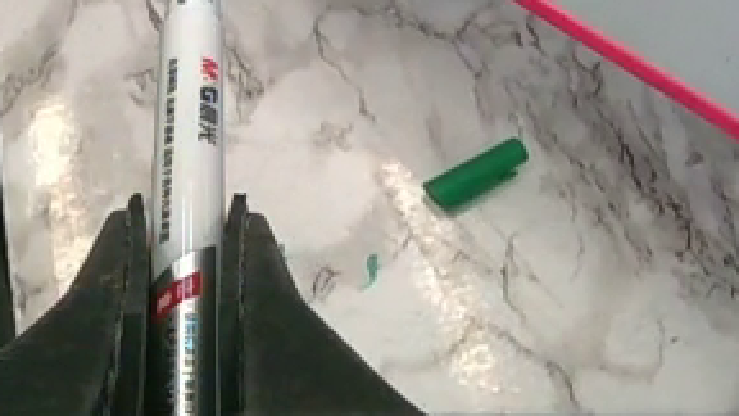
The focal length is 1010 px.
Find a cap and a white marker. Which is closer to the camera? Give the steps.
Cap: at (475, 170), depth ≈ 39.1 cm
White marker: at (180, 91), depth ≈ 14.7 cm
Comparison: 14.7 < 39.1
Answer: white marker
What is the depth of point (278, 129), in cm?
42.2
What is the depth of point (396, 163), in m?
0.41
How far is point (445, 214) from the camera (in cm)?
39.5
